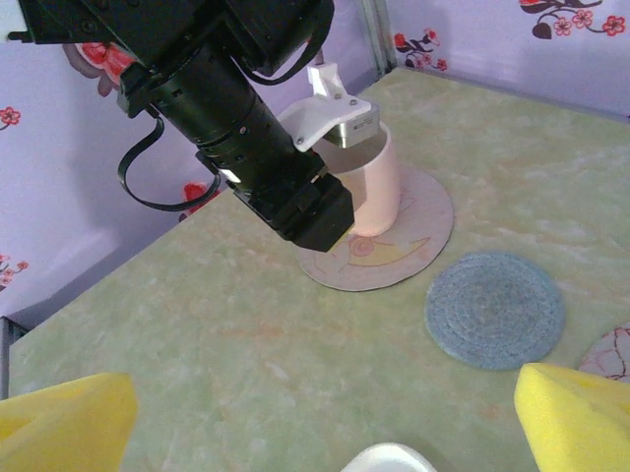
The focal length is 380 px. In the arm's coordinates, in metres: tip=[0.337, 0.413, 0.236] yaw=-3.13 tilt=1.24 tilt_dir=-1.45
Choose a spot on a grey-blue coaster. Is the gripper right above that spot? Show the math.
Grey-blue coaster: at (495, 310)
Going straight down, the gripper lands: below the image
Offset right in the image ≈ 0.081 m
Offset up in the image ≈ 0.137 m
Image right, in the arm's axes = (cos(yaw), sin(yaw)) = (cos(-3.13), sin(-3.13)) = (-1.000, -0.012)
Image up, in the arm's axes = (-sin(yaw), cos(yaw)) = (0.012, -1.000)
Move = offset right · image right + offset up · image up = 0.081 · (-1.000, -0.012) + 0.137 · (0.012, -1.000) = (-0.079, -0.138) m
Target = tip + move = (0.337, 0.413) + (-0.079, -0.138) = (0.258, 0.275) m
Length of the move = √((-0.079)² + (-0.138)²) = 0.159 m
Lined up (within 0.02 m)? 0.159 ≥ 0.02, so no
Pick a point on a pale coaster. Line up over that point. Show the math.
Pale coaster: at (389, 258)
Going straight down, the gripper lands: below the image
Offset right in the image ≈ 0.004 m
Offset up in the image ≈ 0.216 m
Image right, in the arm's axes = (cos(yaw), sin(yaw)) = (cos(-3.13), sin(-3.13)) = (-1.000, -0.012)
Image up, in the arm's axes = (-sin(yaw), cos(yaw)) = (0.012, -1.000)
Move = offset right · image right + offset up · image up = 0.004 · (-1.000, -0.012) + 0.216 · (0.012, -1.000) = (-0.001, -0.216) m
Target = tip + move = (0.337, 0.413) + (-0.001, -0.216) = (0.336, 0.197) m
Length of the move = √((-0.001)² + (-0.216)²) = 0.216 m
Lined up before moving (within 0.02 m)? 0.216 ≥ 0.02, so no
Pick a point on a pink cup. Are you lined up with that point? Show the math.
Pink cup: at (374, 187)
Going straight down, the gripper lands: below the image
Offset right in the image ≈ 0.009 m
Offset up in the image ≈ 0.234 m
Image right, in the arm's axes = (cos(yaw), sin(yaw)) = (cos(-3.13), sin(-3.13)) = (-1.000, -0.012)
Image up, in the arm's axes = (-sin(yaw), cos(yaw)) = (0.012, -1.000)
Move = offset right · image right + offset up · image up = 0.009 · (-1.000, -0.012) + 0.234 · (0.012, -1.000) = (-0.006, -0.234) m
Target = tip + move = (0.337, 0.413) + (-0.006, -0.234) = (0.331, 0.179) m
Length of the move = √((-0.006)² + (-0.234)²) = 0.234 m
Lined up (within 0.02 m)? 0.234 ≥ 0.02, so no
